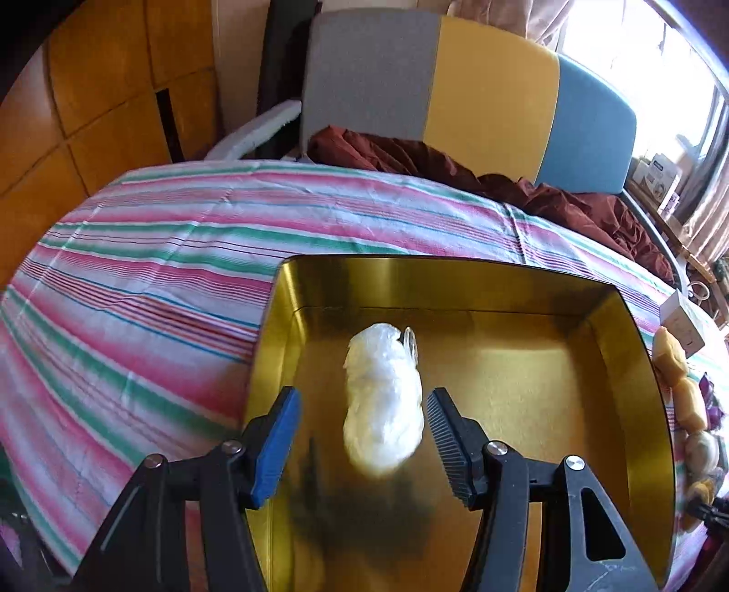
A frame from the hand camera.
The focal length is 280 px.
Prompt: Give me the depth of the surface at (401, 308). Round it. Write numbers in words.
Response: twenty centimetres

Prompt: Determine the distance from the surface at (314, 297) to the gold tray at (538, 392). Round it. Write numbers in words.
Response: eighteen centimetres

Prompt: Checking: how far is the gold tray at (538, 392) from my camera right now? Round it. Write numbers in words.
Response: seventeen centimetres

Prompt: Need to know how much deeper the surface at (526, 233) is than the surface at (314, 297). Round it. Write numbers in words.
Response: nine centimetres

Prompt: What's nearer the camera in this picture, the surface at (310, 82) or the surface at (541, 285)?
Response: the surface at (541, 285)

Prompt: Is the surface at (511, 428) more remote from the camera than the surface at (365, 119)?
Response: no

